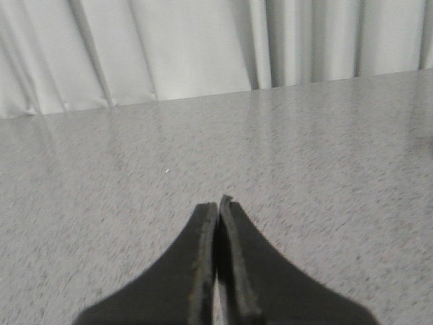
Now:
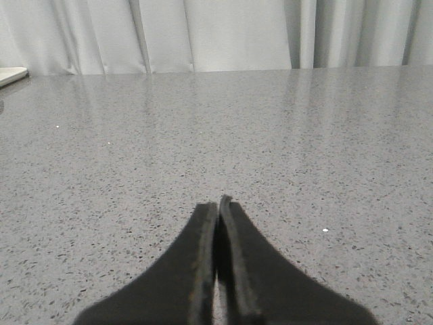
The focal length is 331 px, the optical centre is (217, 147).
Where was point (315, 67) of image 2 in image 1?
[273, 86]
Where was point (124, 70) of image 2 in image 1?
[86, 105]
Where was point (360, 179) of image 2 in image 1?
[321, 208]
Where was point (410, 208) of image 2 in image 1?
[367, 236]
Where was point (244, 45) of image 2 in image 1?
[204, 70]
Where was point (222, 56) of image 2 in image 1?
[183, 83]
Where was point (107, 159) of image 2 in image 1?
[73, 213]
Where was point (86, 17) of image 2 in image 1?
[41, 56]
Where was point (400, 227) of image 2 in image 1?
[359, 258]
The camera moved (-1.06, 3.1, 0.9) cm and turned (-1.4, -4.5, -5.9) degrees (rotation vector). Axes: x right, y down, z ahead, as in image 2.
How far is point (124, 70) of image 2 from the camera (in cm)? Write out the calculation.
In image 1: (86, 105)
Lens distortion: small
With the camera's turn undone = (86, 105) rotated by (1.4, 4.5, 5.9) degrees = (120, 86)
Disparity in y = 86 − 70 = 16 px
Pixels from centre = 86 − 147 = -61 px
Depth = (focal length × move down − pixels from centre × move ahead) ÷ disparity = (331 × 3.1 − (-61) × 0.9) ÷ 16 = (1026.1 − (-54.9)) ÷ 16 = 1081 ÷ 16 = 67.6 cm
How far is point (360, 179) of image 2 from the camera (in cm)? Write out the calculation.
In image 1: (321, 208)
Lens distortion: small
With the camera's turn undone = (321, 208) rotated by (1.4, 4.5, 5.9) degrees = (343, 213)
Disparity in y = 213 − 179 = 34 px
Pixels from centre = 213 − 147 = 66 px
Depth = (focal length × move down − pixels from centre × move ahead) ÷ disparity = (331 × 3.1 − 66 × 0.9) ÷ 34 = (1026.1 − 59.4) ÷ 34 = 966.7 ÷ 34 = 28.4 cm
